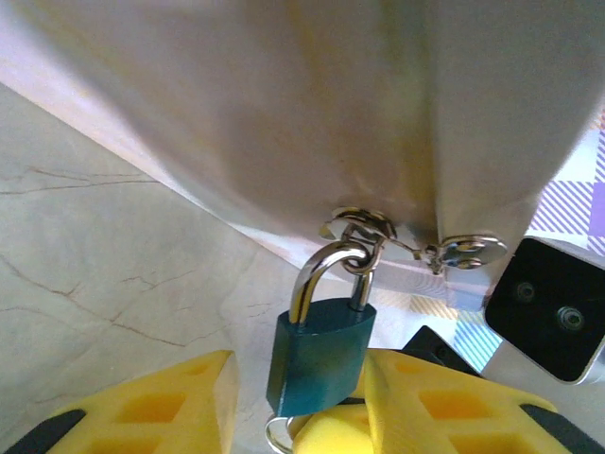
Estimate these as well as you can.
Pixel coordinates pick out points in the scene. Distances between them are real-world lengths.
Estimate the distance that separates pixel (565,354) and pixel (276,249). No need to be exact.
11 centimeters
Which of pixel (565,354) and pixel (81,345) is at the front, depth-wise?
Pixel (81,345)
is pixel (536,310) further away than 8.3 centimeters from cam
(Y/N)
Y
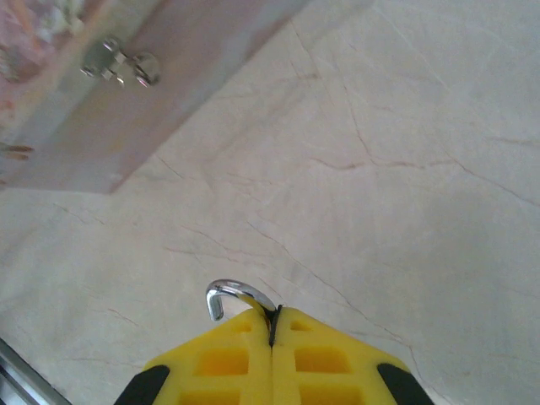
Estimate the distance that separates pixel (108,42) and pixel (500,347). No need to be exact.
21 centimeters
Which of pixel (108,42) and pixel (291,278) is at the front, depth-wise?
Pixel (108,42)
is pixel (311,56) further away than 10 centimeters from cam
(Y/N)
Y
